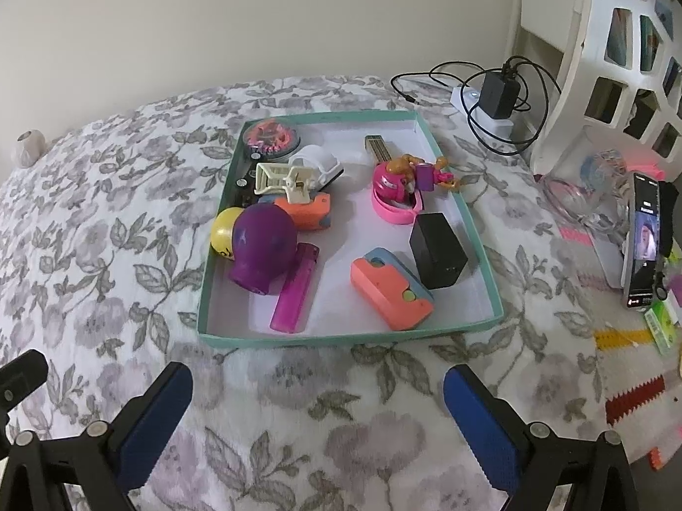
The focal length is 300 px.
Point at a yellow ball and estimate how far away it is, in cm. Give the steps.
Location: (224, 231)
Opposite edges: (218, 255), (230, 207)
Apparent span = sqrt((230 - 218)^2 + (255 - 207)^2) = 49 px
Actual span ≈ 4.2 cm
Distance from the camera = focal length * actual span / apparent span = 300 * 4.2 / 49 = 25.7 cm
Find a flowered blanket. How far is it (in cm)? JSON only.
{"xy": [78, 243], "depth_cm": 32.0}
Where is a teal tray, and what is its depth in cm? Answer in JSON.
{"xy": [349, 338], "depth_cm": 21.1}
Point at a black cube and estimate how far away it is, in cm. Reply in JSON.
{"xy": [438, 251], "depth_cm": 22.0}
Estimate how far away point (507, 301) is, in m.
0.236
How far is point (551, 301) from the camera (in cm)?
23.0
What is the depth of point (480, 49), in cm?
42.1
